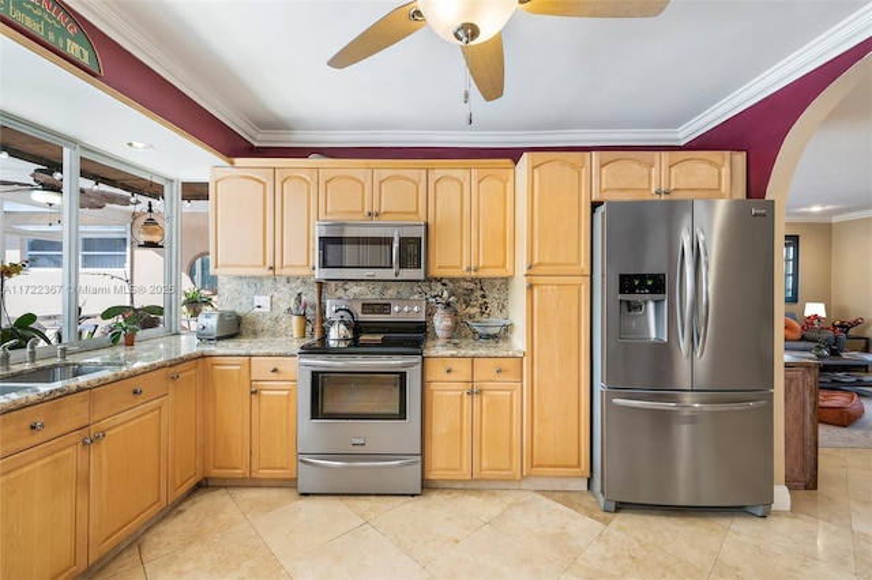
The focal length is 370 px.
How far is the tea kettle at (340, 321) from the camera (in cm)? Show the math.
Endpoints: (341, 307), (341, 340)
True span ≈ 24.3 cm
Span in the image = 340 − 307 = 33 px
Distance = focal length × true span ÷ span in the image = 370 × 24.3 ÷ 33 = 272.5 cm
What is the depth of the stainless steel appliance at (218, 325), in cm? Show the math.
Endpoints: (196, 325), (240, 325)
True span ≈ 32.1 cm
Span in the image = 240 − 196 = 44 px
Distance = focal length × true span ÷ span in the image = 370 × 32.1 ÷ 44 = 269.9 cm
